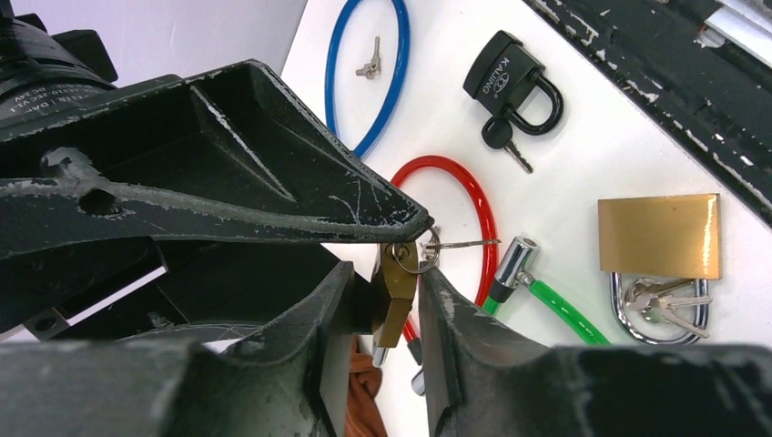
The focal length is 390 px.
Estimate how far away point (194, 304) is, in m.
0.140
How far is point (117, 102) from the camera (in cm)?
10.6
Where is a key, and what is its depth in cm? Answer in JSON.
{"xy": [497, 129], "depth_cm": 34.5}
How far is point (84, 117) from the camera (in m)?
0.100
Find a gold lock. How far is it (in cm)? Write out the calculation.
Location: (657, 231)
Edge pixels: (658, 197), (660, 276)
Span in pixels = sqrt((660 - 658)^2 + (276 - 197)^2) = 79 px
Actual span ≈ 4.9 cm
Distance from the camera = focal length * actual span / span in pixels = 390 * 4.9 / 79 = 24.2 cm
